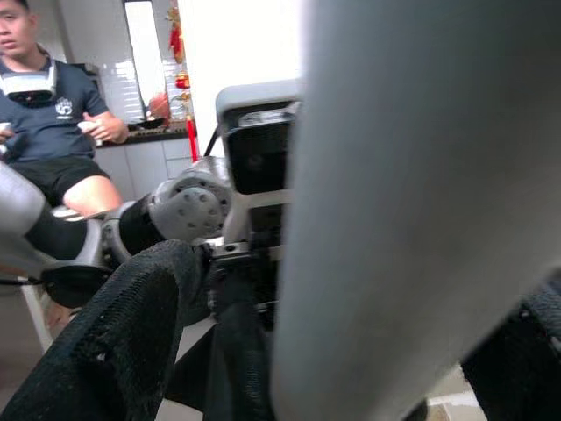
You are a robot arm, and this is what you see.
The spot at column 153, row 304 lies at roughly 0.073 meters from the camera.
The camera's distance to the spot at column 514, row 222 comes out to 0.050 meters.
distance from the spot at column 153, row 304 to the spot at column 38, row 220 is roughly 0.282 meters
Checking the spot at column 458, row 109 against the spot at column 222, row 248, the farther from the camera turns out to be the spot at column 222, row 248.
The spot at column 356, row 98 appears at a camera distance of 0.048 meters.
